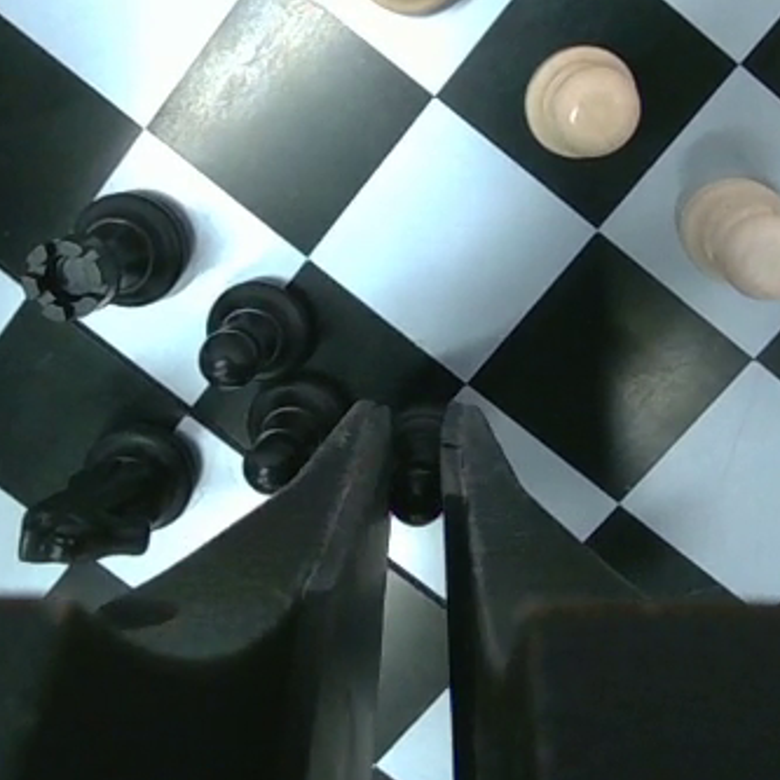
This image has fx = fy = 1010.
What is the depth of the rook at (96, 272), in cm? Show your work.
Real size ≈ 2.4 cm
Endpoints: (45, 312), (179, 209)
Size in pixels = √((179 - 45)² + (312 - 209)²) = 169 px
Distance = focal length × real size / size in pixels = 1010 × 2.4 / 169 = 14.3 cm
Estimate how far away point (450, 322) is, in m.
0.157
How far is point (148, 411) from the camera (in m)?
0.163
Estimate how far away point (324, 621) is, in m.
0.073
